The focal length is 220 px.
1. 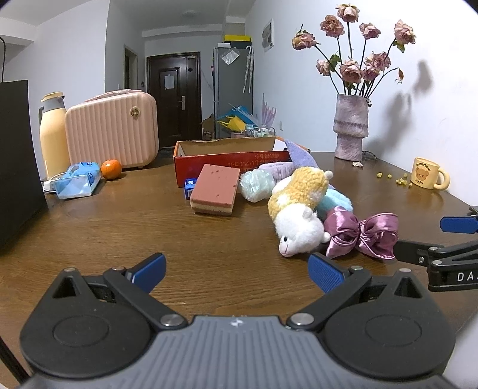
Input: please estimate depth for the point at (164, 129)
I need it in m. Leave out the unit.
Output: 4.62
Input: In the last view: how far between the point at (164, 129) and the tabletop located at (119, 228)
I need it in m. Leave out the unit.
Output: 4.79
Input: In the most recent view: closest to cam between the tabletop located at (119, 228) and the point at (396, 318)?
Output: point at (396, 318)
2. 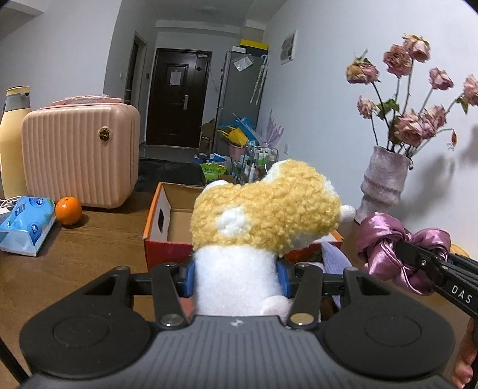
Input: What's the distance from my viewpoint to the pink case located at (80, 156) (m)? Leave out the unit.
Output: 0.38
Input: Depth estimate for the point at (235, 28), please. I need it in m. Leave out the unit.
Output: 3.45
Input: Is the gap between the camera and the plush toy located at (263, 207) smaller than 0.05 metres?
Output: No
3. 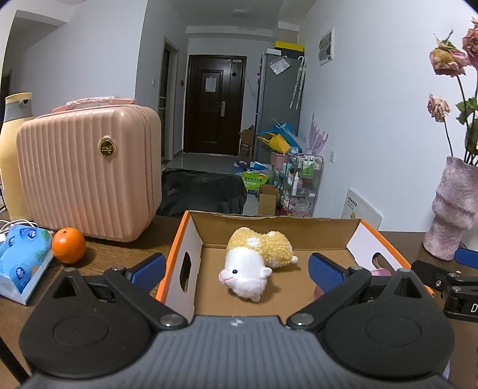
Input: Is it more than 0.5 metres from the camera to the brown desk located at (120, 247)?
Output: No
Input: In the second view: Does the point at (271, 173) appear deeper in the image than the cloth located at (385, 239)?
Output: No
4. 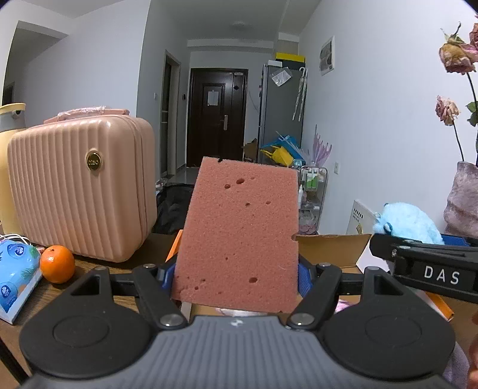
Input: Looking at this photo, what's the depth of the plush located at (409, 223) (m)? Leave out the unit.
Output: 0.14
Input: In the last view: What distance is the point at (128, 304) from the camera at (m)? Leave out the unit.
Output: 0.25
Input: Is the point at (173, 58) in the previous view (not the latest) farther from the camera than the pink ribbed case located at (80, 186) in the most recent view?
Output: Yes
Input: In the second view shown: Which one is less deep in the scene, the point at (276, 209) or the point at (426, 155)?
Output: point at (276, 209)
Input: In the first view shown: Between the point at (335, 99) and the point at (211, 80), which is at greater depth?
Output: point at (211, 80)
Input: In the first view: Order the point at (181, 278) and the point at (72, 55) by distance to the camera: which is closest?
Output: point at (181, 278)
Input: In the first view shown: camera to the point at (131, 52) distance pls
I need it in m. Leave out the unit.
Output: 2.96
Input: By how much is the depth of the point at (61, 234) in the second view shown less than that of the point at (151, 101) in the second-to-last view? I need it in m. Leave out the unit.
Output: 2.30
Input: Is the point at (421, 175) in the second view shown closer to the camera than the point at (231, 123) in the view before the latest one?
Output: Yes
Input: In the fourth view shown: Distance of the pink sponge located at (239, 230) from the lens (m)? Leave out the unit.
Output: 0.13
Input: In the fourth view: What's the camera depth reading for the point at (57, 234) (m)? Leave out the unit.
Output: 0.29
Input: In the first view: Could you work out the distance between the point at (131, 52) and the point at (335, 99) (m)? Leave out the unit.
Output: 3.65
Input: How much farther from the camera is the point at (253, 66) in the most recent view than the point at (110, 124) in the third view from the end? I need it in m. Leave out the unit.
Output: 3.55
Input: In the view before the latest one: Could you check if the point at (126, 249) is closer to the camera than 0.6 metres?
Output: Yes
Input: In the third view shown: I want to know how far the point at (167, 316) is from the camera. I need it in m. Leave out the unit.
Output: 0.06
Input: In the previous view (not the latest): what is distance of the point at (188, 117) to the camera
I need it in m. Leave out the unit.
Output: 4.36
